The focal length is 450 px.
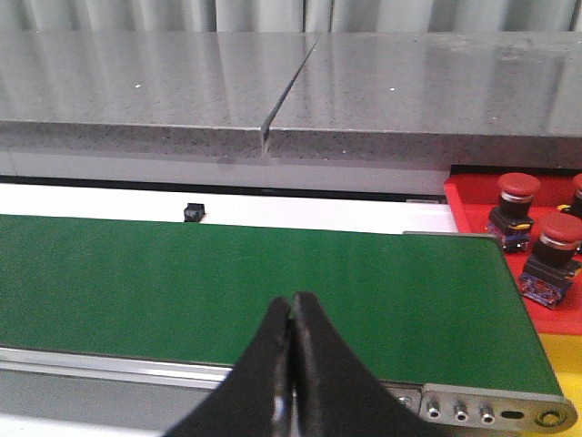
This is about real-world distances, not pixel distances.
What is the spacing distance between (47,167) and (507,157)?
586mm

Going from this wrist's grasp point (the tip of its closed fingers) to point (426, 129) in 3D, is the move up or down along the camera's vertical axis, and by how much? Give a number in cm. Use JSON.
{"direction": "up", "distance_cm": 11.9}

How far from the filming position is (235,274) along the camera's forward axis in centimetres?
33.9

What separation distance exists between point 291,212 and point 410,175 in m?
0.15

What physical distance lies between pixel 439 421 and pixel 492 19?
101.3 cm

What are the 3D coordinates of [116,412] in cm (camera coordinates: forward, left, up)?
(30.4, 11.5, -13.8)

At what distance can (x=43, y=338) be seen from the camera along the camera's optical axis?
0.29 m

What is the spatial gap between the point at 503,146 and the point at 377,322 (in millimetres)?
299

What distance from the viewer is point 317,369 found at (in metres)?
0.08

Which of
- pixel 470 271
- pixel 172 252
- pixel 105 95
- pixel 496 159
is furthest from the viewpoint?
pixel 105 95

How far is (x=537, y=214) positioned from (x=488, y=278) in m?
0.23

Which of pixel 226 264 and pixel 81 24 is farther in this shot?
pixel 81 24

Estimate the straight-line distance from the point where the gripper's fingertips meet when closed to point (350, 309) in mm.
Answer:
194

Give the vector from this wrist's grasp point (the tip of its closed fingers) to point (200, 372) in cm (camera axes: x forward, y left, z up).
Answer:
(15.4, 5.6, -6.7)

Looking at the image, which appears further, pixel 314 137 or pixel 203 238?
pixel 314 137

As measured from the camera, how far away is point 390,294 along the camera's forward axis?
1.030 feet

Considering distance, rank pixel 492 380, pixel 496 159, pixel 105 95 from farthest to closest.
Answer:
pixel 105 95 > pixel 496 159 > pixel 492 380

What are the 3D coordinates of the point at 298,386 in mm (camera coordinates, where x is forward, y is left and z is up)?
(92, -2, -36)

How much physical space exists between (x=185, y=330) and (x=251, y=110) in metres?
0.35

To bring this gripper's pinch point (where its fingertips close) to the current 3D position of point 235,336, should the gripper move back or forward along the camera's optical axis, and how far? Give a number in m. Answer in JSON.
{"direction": "forward", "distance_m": 0.170}

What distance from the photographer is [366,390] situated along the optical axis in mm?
71

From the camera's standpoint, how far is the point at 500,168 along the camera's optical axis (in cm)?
50.9

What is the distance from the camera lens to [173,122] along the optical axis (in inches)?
21.51

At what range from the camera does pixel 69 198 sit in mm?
594

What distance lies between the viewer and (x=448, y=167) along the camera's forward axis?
521mm

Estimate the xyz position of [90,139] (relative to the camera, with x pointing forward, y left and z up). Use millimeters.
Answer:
(570, 250, 86)

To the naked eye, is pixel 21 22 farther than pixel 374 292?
Yes
